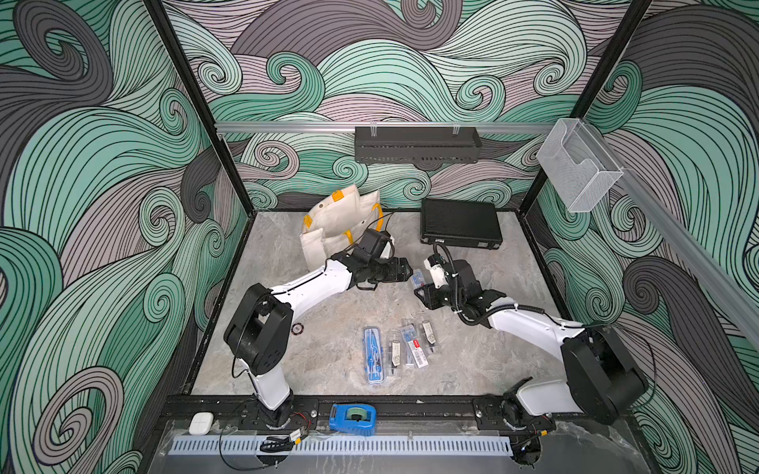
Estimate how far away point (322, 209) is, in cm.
98.9
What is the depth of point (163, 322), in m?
0.774
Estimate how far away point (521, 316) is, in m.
0.554
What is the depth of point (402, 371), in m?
0.822
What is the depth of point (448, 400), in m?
0.778
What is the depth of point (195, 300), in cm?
91.4
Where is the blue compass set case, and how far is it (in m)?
(373, 346), 0.852 m
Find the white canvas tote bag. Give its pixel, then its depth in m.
(340, 221), 1.070 m
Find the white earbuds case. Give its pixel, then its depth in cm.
(201, 424), 71.8 cm
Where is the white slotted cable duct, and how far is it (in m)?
(177, 446), 0.710 m
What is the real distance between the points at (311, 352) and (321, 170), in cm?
66.9
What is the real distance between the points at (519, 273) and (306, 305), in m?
0.823
